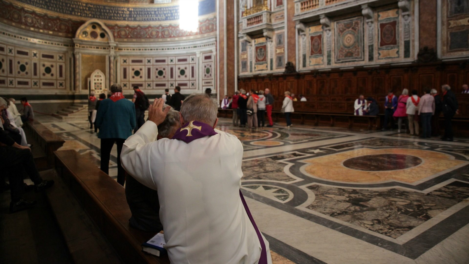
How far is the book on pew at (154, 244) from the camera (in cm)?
177.2
